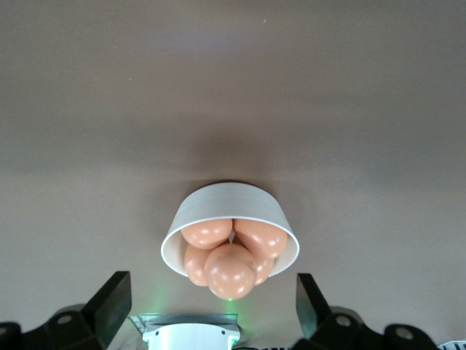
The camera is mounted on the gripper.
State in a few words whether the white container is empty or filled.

Filled

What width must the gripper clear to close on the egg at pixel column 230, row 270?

0.040 m

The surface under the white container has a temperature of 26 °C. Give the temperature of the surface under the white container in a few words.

26 °C

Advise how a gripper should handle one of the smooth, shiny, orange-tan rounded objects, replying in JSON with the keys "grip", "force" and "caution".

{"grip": "close the fingers evenly around its sides", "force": "gentle", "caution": "the surface is smooth and it may be fragile, so avoid squeezing hard or dropping it"}

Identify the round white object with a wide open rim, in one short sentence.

It is a white bowl or similar round container.

